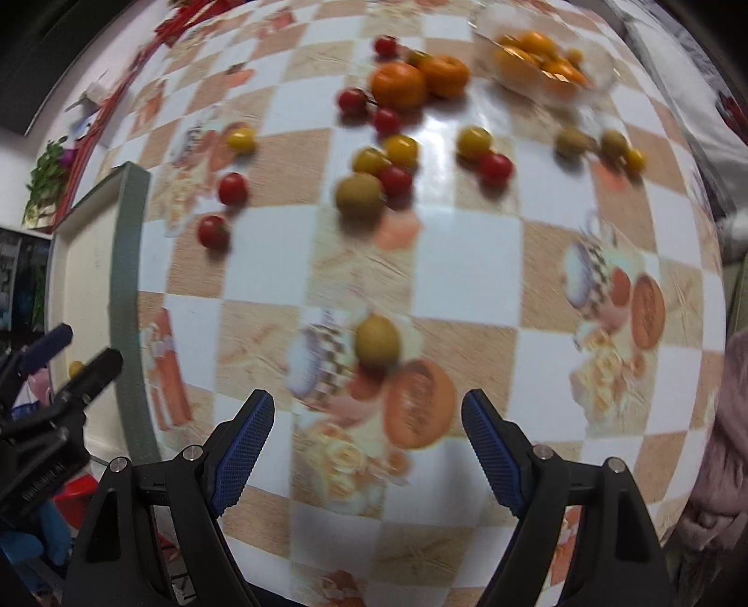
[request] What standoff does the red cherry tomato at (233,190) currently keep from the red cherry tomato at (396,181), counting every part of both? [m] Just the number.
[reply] 0.094
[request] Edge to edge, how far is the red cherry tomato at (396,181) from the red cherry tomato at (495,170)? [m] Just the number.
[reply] 0.042
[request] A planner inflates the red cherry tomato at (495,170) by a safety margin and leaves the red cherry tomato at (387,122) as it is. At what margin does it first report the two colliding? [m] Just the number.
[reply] 0.055
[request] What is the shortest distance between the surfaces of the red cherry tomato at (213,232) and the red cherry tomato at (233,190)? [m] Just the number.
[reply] 0.012
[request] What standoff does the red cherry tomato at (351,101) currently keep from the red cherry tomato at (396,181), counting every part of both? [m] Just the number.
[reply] 0.060
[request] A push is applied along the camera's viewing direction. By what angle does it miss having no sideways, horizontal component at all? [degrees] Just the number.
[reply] 10
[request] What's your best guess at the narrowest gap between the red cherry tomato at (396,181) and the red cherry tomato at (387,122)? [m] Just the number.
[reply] 0.033
